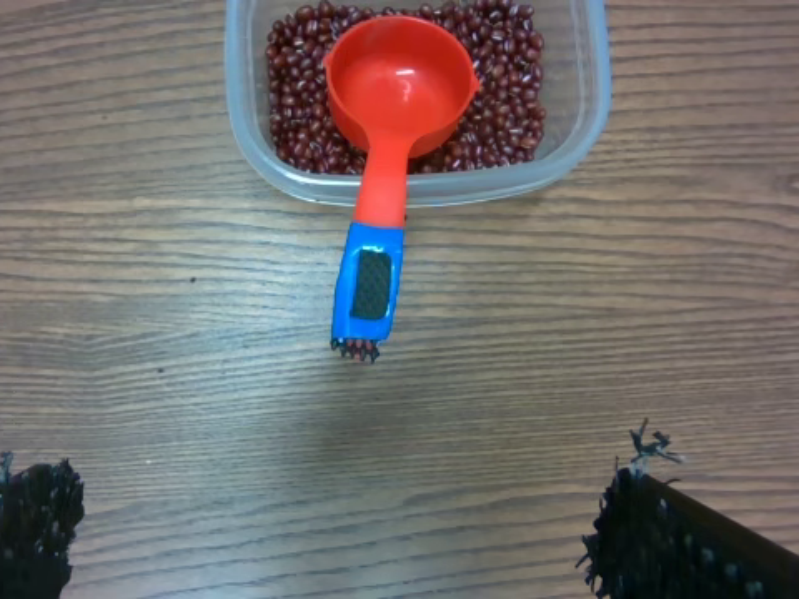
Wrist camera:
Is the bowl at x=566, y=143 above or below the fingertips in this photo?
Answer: above
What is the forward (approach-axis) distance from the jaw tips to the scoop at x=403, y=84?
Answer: about 20.7 cm
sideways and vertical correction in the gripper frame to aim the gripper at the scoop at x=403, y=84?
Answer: right by 2.7 cm; up by 5.7 cm
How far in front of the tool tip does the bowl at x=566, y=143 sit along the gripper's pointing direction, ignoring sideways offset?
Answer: about 16.1 cm
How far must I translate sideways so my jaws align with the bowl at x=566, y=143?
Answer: right by 9.2 cm
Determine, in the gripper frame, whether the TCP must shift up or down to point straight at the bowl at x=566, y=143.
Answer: up
